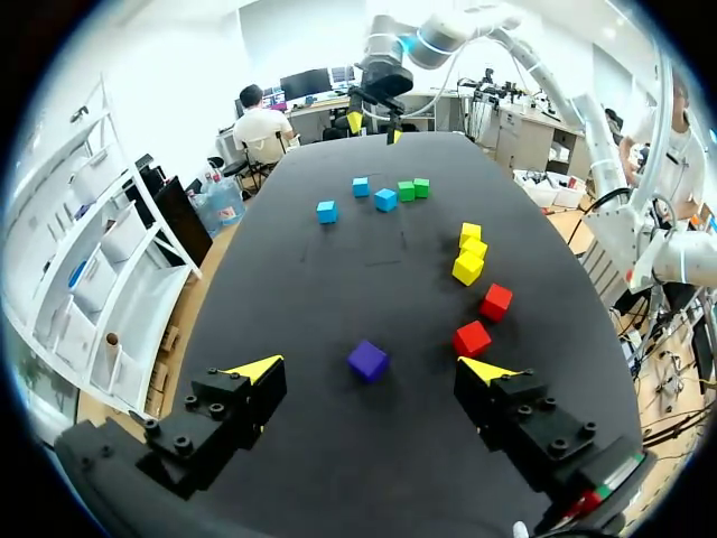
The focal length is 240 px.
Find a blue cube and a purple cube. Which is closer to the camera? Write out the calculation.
Blue cube: at (387, 198), depth ~ 41.8 cm
Purple cube: at (366, 359), depth ~ 22.8 cm
Comparison: 22.8 < 41.8
Answer: purple cube
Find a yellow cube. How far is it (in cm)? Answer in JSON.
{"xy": [468, 266], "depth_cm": 29.3}
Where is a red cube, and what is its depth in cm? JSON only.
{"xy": [496, 303], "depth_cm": 25.2}
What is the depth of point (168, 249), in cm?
123.7
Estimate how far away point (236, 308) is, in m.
0.32
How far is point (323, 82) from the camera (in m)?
2.06
